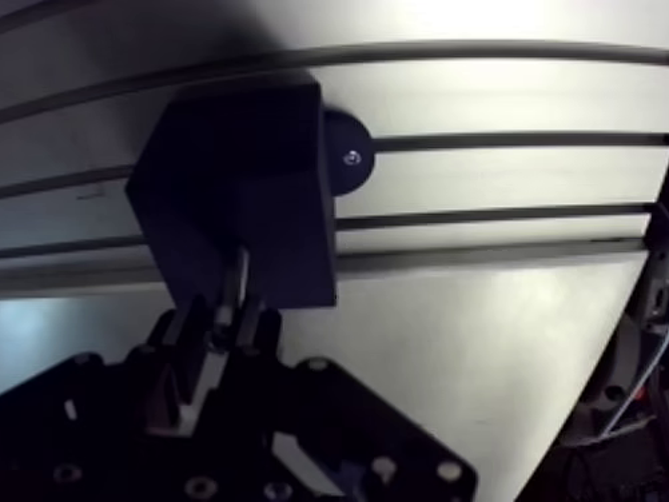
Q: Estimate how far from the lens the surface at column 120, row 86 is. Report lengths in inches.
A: 9.1 inches
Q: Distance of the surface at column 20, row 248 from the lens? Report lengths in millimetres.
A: 302 millimetres
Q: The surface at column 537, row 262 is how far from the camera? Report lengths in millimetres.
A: 292 millimetres
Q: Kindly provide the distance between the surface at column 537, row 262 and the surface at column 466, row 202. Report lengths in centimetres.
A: 6.2 centimetres
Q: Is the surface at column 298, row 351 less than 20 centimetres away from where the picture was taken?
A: no
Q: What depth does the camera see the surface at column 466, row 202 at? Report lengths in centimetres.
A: 27.5 centimetres
